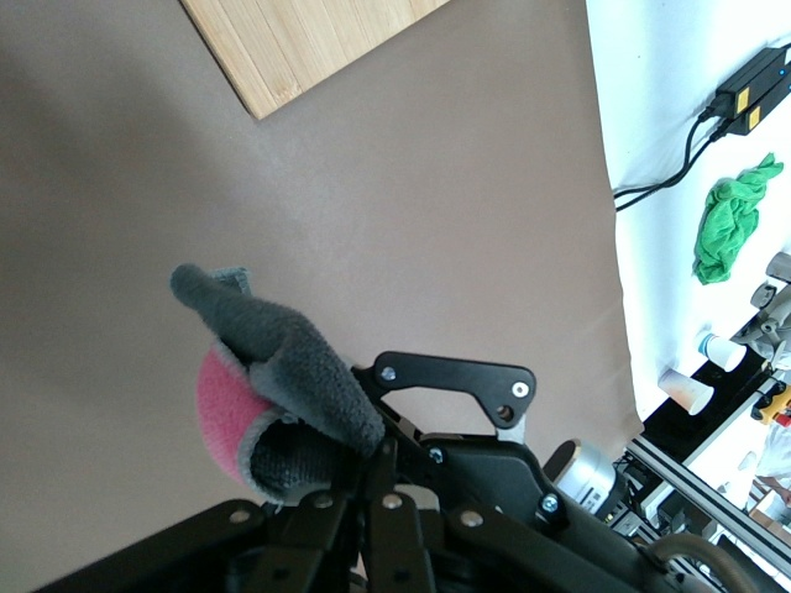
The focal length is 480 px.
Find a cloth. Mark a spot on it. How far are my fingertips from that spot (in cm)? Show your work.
Where the fingertips would meet: pixel (369, 482), depth ≈ 16.4 cm
Cloth: pixel (729, 225), depth ≈ 84.6 cm
Ahead = object depth − fingertip depth = 84.6 − 16.4 = 68.2 cm
Right of the fingertips ≈ 59.9 cm
Down from the fingertips ≈ -19.8 cm
Distance = √(ahead² + right² + down²) = √(68.2² + 59.9² + (-19.8)²) = 92.9 cm
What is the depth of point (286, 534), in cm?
10.4
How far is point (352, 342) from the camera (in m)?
0.539
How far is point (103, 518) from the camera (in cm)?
46.8
